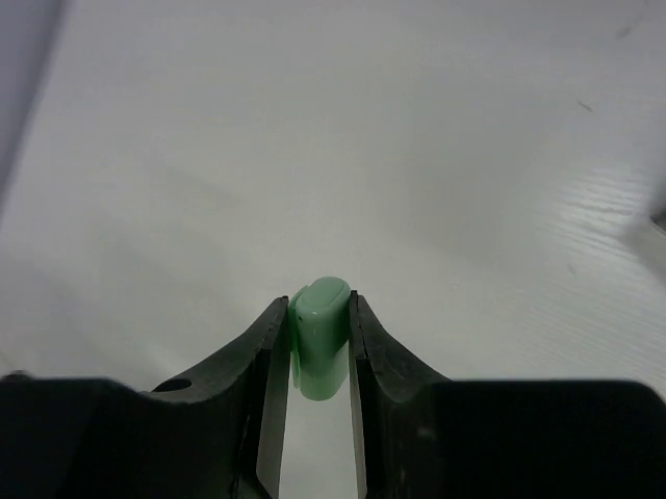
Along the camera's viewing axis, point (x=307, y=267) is 33.6cm out.
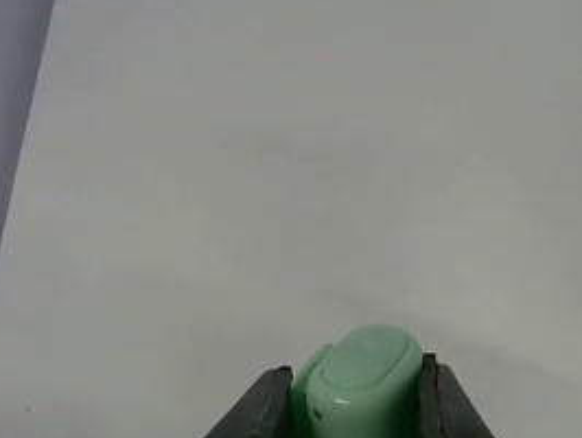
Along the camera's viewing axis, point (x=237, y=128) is 45.6cm out.
